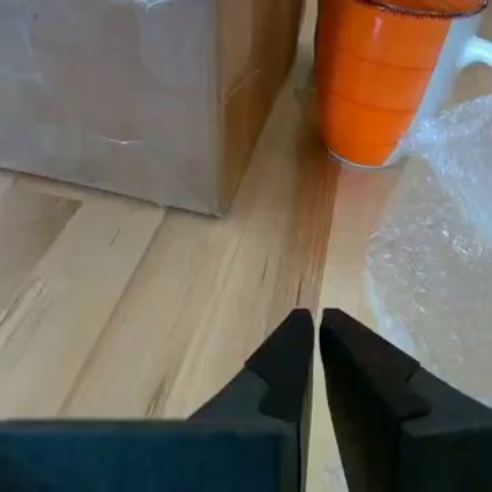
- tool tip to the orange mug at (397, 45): 6.9 in.
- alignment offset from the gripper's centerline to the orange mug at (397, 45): 2.0 in right; 3.0 in up.
